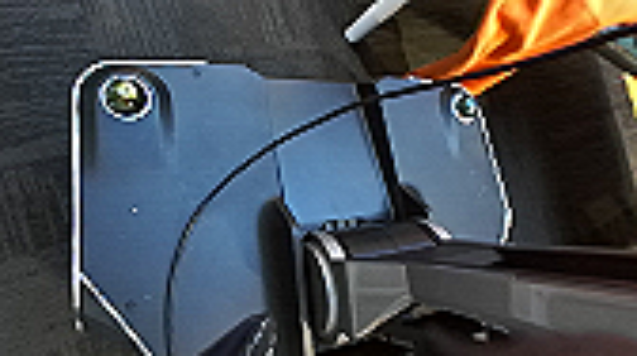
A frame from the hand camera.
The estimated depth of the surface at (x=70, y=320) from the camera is 59.9 centimetres.
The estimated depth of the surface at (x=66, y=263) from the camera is 59.8 centimetres.
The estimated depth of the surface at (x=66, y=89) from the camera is 61.6 centimetres.
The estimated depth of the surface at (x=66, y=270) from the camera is 59.7 centimetres.
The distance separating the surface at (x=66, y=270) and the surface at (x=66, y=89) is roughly 32.9 centimetres.
